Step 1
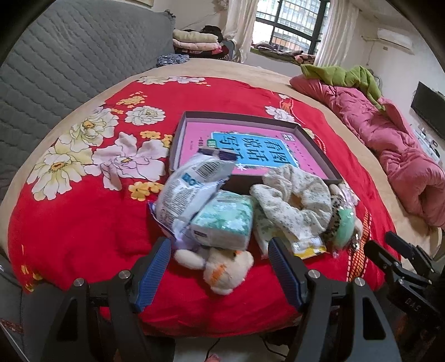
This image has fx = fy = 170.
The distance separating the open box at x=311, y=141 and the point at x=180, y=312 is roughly 42 cm.
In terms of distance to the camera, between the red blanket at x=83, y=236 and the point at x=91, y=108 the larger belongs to the point at x=91, y=108.
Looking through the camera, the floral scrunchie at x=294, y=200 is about 20 cm away.
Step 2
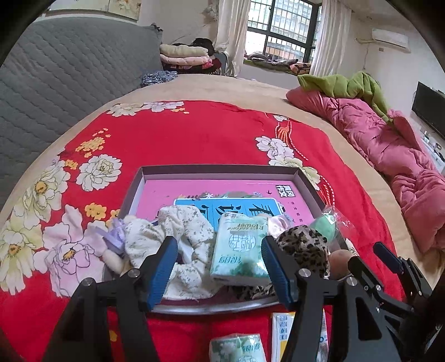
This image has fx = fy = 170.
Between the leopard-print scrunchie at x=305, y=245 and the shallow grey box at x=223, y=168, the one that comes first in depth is the leopard-print scrunchie.
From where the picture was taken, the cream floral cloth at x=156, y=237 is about 14 cm away.
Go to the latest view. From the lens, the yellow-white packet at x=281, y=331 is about 14 cm away.
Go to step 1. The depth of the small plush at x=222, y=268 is 15 cm.
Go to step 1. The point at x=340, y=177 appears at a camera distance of 26 cm.
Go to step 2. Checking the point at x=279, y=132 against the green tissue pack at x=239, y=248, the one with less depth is the green tissue pack at x=239, y=248.
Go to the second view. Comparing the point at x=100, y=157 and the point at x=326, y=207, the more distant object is the point at x=100, y=157.
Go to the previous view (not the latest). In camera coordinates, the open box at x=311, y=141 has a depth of 35 cm.
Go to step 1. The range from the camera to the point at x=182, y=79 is 58 cm.
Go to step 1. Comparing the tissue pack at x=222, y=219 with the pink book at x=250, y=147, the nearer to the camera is the tissue pack.
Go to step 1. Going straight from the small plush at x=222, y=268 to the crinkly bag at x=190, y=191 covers 8 cm.
